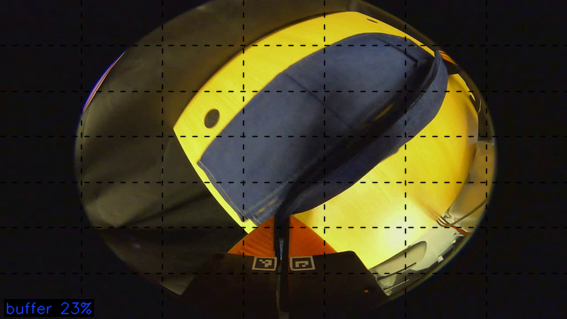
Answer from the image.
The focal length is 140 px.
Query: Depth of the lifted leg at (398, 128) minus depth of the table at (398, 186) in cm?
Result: roughly -2.1 cm
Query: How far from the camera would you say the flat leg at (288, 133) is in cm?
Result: roughly 19.1 cm
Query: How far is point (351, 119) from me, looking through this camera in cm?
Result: roughly 16.7 cm
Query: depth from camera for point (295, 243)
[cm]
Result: roughly 9.1 cm
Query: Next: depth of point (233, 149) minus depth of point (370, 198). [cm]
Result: roughly 4.6 cm
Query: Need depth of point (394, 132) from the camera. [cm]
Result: roughly 13.8 cm
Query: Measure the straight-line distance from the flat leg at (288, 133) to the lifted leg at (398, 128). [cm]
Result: roughly 15.6 cm
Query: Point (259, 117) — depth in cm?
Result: roughly 20.1 cm
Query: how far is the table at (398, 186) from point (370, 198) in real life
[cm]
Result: roughly 5.2 cm
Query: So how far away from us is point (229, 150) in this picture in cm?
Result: roughly 21.8 cm
